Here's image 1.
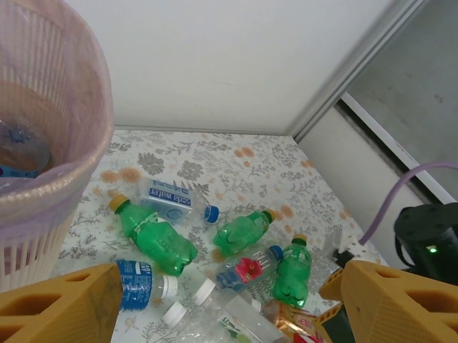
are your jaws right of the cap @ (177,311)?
Yes.

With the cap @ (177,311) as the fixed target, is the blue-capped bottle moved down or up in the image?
Down.

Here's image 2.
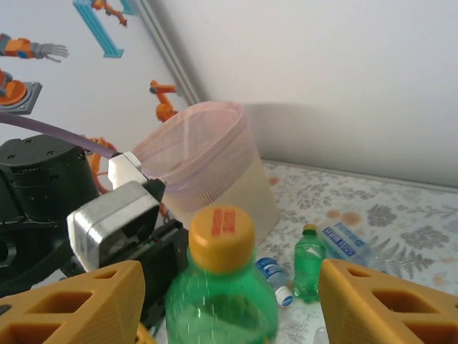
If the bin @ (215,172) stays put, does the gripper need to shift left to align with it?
Yes.

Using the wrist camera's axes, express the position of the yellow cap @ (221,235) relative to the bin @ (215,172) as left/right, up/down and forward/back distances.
Right by 2.4 cm, down by 2.5 cm and back by 40.5 cm.

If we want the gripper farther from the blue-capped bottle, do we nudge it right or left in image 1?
Right.

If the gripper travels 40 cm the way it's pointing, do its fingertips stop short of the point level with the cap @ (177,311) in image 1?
No.

